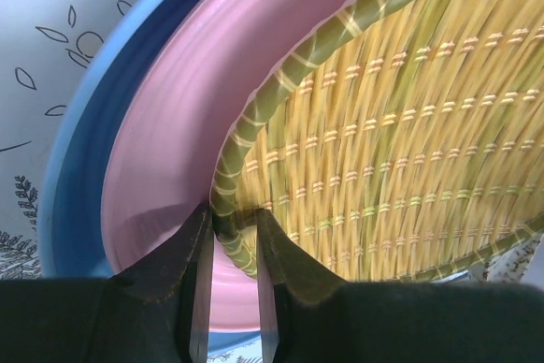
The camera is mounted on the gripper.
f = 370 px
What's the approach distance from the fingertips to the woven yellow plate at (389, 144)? Still 1.9 centimetres.
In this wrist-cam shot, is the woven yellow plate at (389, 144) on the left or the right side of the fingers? Right for the woven yellow plate at (389, 144).
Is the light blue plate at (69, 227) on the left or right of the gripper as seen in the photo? Left, that's it.
